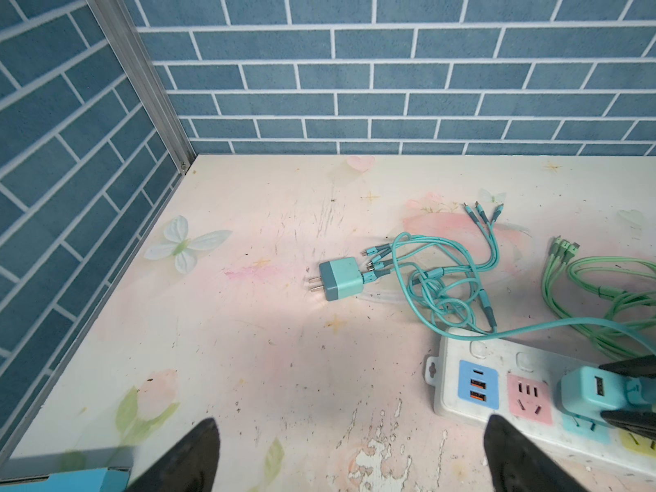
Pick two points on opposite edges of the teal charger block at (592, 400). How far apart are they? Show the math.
True size ~ 3.5 cm
Edge pixels: (588, 417), (601, 369)
Size in pixels = sqrt((601 - 588)**2 + (417 - 369)**2) = 50 px
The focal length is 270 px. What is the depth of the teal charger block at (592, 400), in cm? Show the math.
Depth = focal length * true size / size in pixels = 270 * 3.5 / 50 = 18.9 cm
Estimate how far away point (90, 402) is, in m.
0.279
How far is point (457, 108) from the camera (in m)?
0.488
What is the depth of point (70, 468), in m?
0.246
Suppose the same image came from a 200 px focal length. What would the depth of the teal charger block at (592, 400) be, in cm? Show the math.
Depth = focal length * true size / size in pixels = 200 * 3.5 / 50 = 14.0 cm
